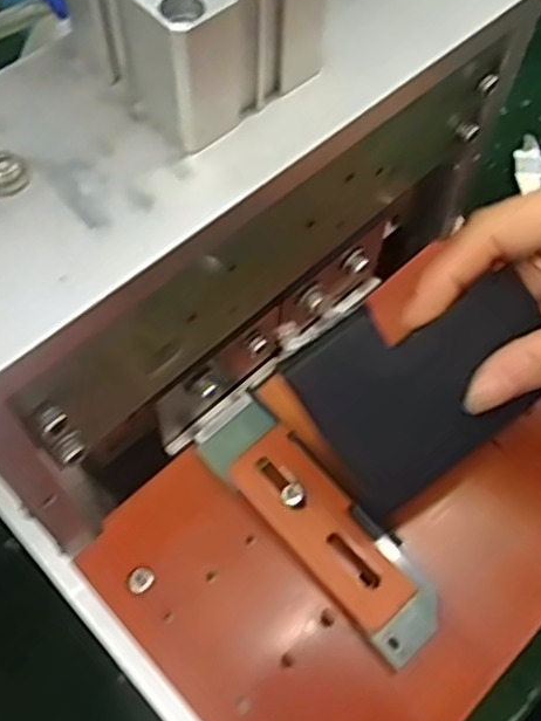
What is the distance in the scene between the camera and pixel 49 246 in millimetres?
191

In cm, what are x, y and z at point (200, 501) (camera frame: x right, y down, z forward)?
(-2.6, 5.4, 29.9)

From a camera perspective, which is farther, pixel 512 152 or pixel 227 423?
pixel 512 152

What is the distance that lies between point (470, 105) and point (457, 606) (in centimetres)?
19.0

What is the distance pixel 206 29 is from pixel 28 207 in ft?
0.207

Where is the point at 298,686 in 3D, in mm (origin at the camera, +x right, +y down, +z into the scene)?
(10, 114, 275)

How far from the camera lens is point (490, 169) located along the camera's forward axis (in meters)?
0.521

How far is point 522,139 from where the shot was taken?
1.720ft

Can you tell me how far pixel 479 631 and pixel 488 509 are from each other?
0.046 meters

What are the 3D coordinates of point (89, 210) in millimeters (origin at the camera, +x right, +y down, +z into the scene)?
(-46, -38, 195)

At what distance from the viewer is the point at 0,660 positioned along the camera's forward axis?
0.373 m

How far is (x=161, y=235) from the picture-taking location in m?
0.194

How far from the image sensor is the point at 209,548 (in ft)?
0.968

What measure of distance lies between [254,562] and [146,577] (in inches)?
1.58

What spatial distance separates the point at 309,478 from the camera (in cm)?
29.1

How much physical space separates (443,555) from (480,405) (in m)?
0.074

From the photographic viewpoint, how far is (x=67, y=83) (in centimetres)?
21.5

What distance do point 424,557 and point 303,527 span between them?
5.2 cm

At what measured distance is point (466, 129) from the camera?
0.949 feet
